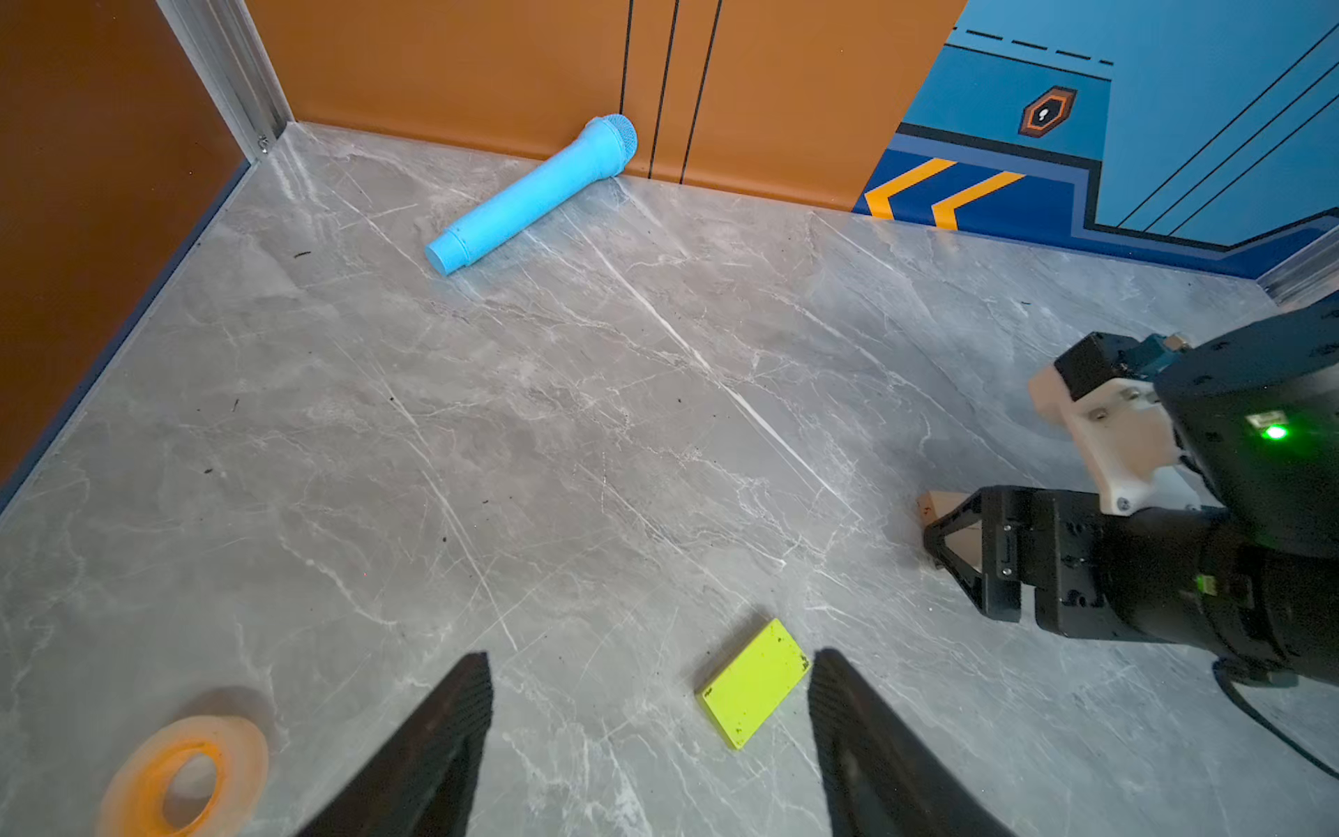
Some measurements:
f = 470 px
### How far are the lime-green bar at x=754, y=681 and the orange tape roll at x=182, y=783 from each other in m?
Around 0.270 m

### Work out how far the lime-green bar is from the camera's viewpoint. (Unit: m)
Around 0.254 m

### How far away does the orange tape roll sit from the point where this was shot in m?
Around 0.210 m

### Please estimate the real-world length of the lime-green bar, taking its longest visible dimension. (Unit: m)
Around 0.061 m

